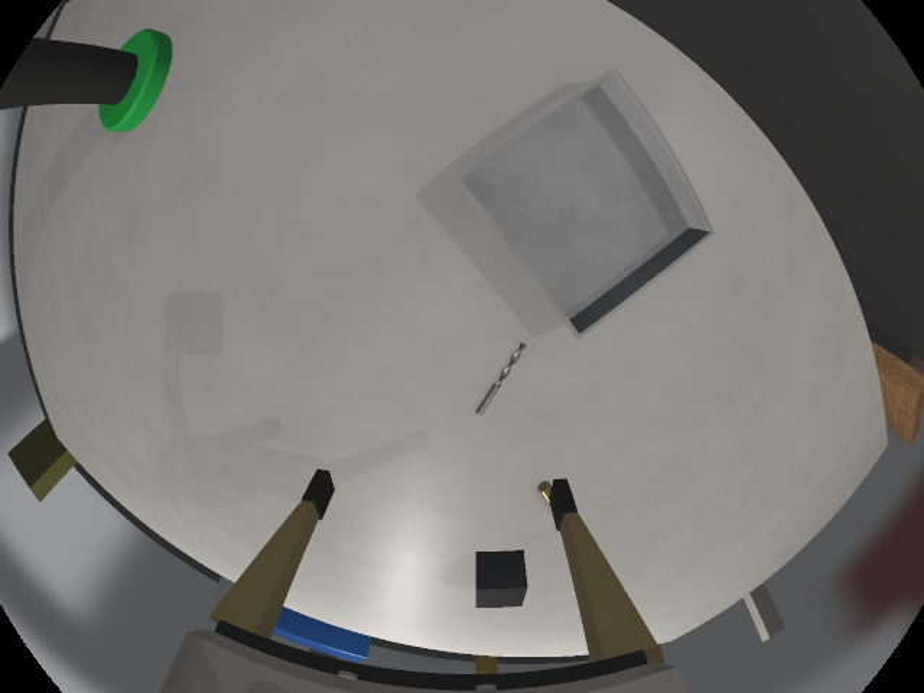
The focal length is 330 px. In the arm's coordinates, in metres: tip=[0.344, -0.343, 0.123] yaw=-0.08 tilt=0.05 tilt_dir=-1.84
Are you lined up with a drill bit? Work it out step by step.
Drill bit: pixel (498, 383)
Where the gripper would land: (449, 392)
Gap right in the image ≈ 0.030 m
Gap up in the image ≈ 0.009 m
Image right, in the arm's axes = (cos(yaw), sin(yaw)) = (cos(-0.08), sin(-0.08)) = (0.997, -0.080)
Image up, in the arm's axes = (-sin(yaw), cos(yaw)) = (0.080, 0.997)
Move = gap right × image right + gap up × image up = 0.030 × (0.997, -0.080) + 0.009 × (0.080, 0.997) = (0.031, 0.007) m
New position = tip + move = (0.344, -0.343) + (0.031, 0.007) = (0.375, -0.336) m
Length of the move = √(0.031² + 0.007²) = 0.032 m
Lined up (within 0.02 m)? 0.032 ≥ 0.02, so no
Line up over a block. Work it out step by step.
Block: pixel (500, 579)
Where the gripper would land: (449, 392)
Gap right in the image ≈ 0.048 m
Gap up in the image ≈ -0.195 m
Image right, in the arm's axes = (cos(yaw), sin(yaw)) = (cos(-0.08), sin(-0.08)) = (0.997, -0.080)
Image up, in the arm's axes = (-sin(yaw), cos(yaw)) = (0.080, 0.997)
Move = gap right × image right + gap up × image up = 0.048 × (0.997, -0.080) + (-0.195) × (0.080, 0.997) = (0.032, -0.198) m
New position = tip + move = (0.344, -0.343) + (0.032, -0.198) = (0.376, -0.541) m
Length of the move = √(0.032² + (-0.198)²) = 0.201 m
Lined up before the move (within 0.02 m)? 0.201 ≥ 0.02, so no
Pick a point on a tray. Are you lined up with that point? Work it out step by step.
Tray: pixel (589, 201)
Where the gripper would land: (449, 392)
Gap right in the image ≈ 0.076 m
Gap up in the image ≈ 0.121 m
Image right, in the arm's axes = (cos(yaw), sin(yaw)) = (cos(-0.08), sin(-0.08)) = (0.997, -0.080)
Image up, in the arm's axes = (-sin(yaw), cos(yaw)) = (0.080, 0.997)
Move = gap right × image right + gap up × image up = 0.076 × (0.997, -0.080) + 0.121 × (0.080, 0.997) = (0.085, 0.115) m
New position = tip + move = (0.344, -0.343) + (0.085, 0.115) = (0.429, -0.228) m
Length of the move = √(0.085² + 0.115²) = 0.143 m
Lined up (within 0.02 m)? 0.143 ≥ 0.02, so no
